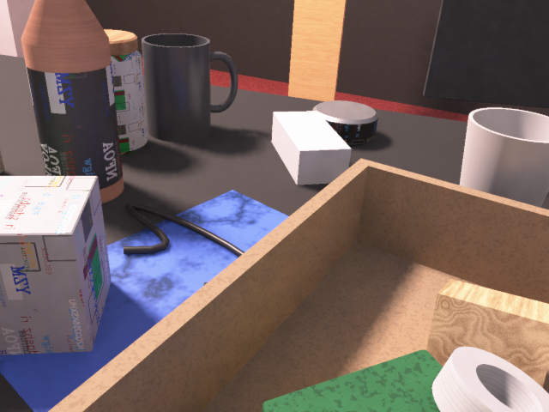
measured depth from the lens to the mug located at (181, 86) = 58.4 cm
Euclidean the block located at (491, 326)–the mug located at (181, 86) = 43.4 cm
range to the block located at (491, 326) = 27.5 cm
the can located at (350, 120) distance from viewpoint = 61.7 cm
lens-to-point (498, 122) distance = 43.7 cm
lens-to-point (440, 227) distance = 38.9 cm
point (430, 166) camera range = 59.3 cm
